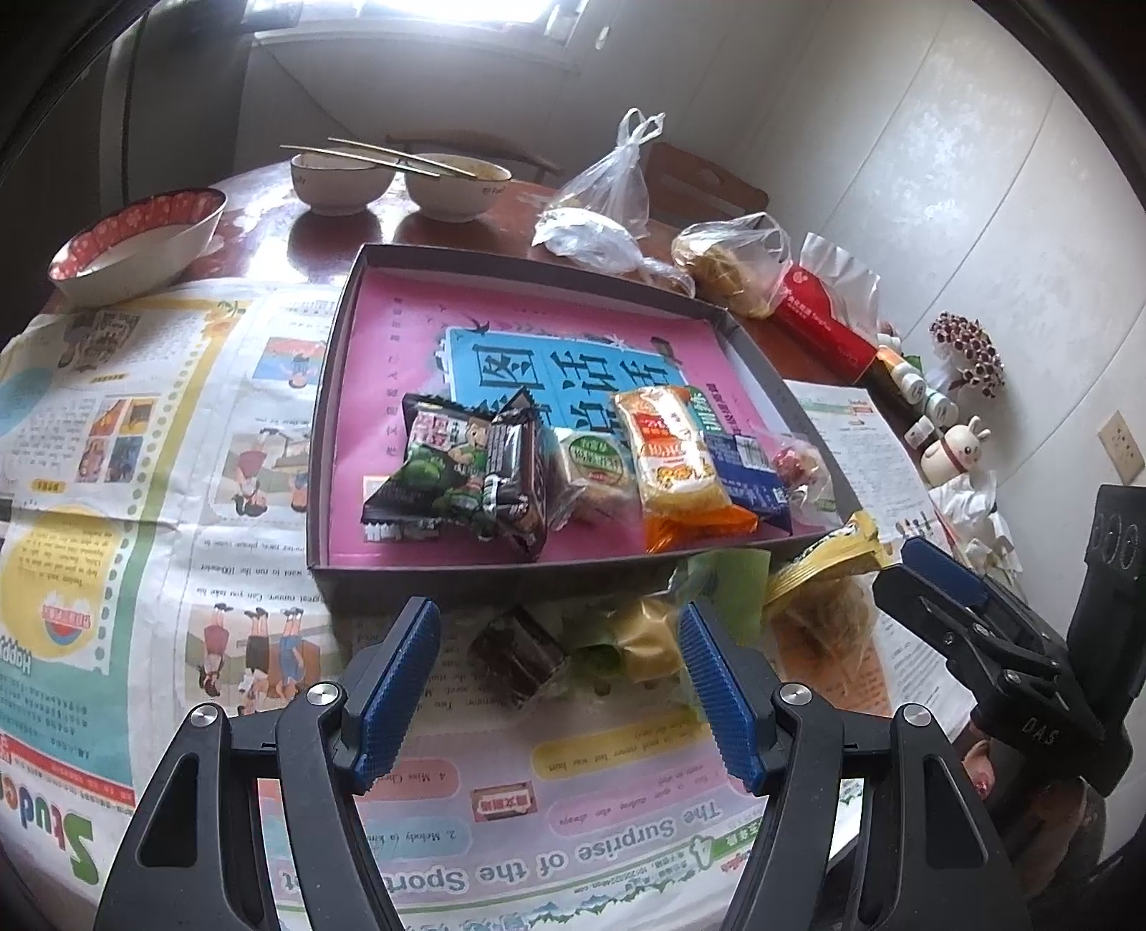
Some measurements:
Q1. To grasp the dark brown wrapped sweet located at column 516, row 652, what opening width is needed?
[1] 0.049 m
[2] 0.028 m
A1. 2

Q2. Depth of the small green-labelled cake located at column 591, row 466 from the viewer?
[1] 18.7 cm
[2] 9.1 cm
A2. 1

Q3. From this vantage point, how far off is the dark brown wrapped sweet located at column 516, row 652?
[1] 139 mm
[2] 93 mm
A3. 1

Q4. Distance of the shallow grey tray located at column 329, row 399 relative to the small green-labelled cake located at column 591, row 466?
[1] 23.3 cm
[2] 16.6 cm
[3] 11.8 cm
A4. 3

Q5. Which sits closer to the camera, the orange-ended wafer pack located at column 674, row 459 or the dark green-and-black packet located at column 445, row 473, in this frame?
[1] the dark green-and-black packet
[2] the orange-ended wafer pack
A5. 1

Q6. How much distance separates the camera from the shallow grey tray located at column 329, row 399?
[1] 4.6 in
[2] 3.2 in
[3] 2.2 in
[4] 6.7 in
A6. 4

